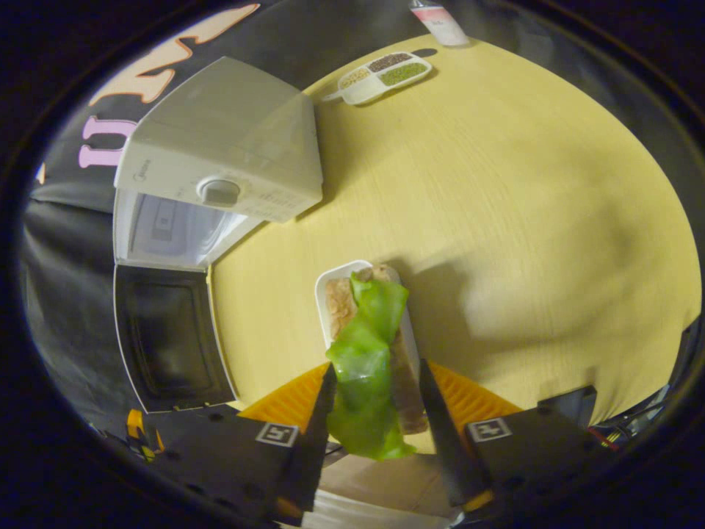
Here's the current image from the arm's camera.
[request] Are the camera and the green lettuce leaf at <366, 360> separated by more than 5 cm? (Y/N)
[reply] Y.
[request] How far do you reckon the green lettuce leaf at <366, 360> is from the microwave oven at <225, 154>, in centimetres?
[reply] 21.3 cm.
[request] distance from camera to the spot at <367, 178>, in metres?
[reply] 0.270 m.
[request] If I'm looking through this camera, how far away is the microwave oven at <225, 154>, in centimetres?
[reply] 16.8 cm.
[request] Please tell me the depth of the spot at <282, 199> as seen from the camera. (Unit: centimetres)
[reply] 26.2 cm.
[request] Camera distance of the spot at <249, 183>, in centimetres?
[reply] 21.3 cm.
